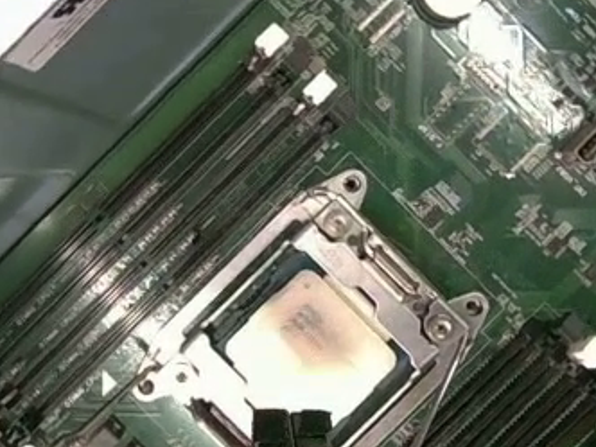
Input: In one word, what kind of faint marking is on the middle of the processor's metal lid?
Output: Text
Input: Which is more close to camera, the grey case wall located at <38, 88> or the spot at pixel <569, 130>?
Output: The grey case wall located at <38, 88>.
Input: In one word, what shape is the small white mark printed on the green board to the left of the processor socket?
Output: Triangle
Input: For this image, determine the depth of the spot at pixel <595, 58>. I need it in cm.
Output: ~23.4 centimetres.
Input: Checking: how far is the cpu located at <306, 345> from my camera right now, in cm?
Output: ~22.7 centimetres.
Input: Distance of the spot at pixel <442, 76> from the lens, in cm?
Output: ~23.1 centimetres.
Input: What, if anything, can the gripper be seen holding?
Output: The gripper's dark tips are over the lower part of the processor, but it isn't clearly holding anything.
